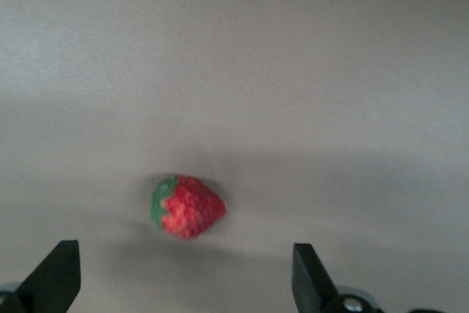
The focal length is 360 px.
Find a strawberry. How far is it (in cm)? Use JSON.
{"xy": [185, 207], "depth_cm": 18.1}
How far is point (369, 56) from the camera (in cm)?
20.2
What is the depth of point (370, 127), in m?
0.203
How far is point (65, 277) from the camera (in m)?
0.135
